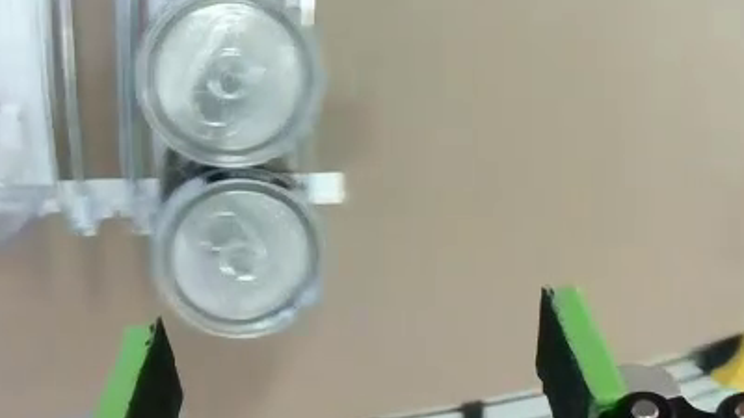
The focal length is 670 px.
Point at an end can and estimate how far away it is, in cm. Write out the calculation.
Position in the image: (235, 248)
Edge pixels: (151, 257), (318, 257)
Apparent span = 318 - 151 = 167 px
True span ≈ 5.3 cm
Distance from the camera = focal length · true span / apparent span = 670 · 5.3 / 167 = 21.3 cm
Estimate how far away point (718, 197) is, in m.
0.429
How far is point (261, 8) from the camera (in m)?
0.195
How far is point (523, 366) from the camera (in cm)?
41.8
